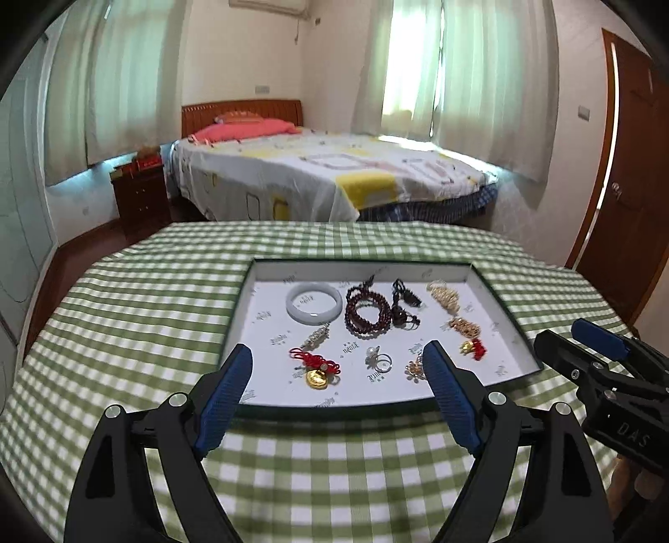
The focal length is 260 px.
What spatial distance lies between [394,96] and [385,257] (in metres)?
1.846

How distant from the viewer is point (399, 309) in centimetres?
29.9

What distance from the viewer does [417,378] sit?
0.236 m

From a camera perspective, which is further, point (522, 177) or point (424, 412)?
point (522, 177)

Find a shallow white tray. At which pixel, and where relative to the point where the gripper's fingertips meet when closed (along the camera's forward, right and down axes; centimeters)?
(267, 287), offset (20.6, -9.5, -2.4)

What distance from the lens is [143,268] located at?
1.165 ft

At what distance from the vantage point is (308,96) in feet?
7.522

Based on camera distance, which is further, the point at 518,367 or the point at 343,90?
the point at 343,90

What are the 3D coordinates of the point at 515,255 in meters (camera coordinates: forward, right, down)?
(0.534, 0.445, -0.061)

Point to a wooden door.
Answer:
[627,200]

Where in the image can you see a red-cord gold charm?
(319, 365)

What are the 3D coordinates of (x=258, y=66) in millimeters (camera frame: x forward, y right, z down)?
(1859, -827, -2197)

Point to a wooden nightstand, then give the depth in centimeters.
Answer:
(139,192), 144.5 centimeters

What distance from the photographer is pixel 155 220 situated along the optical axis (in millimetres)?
1648

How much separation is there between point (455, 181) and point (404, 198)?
532 millimetres

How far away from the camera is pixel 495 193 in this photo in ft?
4.799

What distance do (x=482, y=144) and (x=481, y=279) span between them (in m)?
1.499

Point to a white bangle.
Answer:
(314, 302)

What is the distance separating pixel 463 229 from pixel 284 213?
506mm

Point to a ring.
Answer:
(383, 361)

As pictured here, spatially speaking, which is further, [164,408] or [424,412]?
[424,412]

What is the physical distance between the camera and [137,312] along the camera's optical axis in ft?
0.893

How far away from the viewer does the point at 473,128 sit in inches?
51.49
